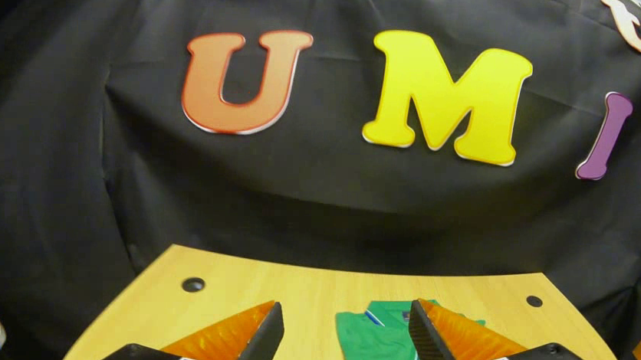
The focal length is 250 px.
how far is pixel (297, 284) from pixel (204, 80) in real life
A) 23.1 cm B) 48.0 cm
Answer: B) 48.0 cm
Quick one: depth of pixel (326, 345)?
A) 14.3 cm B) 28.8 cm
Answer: B) 28.8 cm
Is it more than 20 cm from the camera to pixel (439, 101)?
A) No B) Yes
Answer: B) Yes
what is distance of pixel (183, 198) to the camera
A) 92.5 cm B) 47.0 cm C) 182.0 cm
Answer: B) 47.0 cm
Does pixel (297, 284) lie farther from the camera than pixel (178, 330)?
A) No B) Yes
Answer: B) Yes
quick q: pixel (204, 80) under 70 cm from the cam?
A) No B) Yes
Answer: B) Yes
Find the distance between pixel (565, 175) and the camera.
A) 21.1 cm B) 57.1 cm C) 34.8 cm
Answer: C) 34.8 cm
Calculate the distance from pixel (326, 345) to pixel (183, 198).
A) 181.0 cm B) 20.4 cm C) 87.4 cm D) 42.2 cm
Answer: D) 42.2 cm
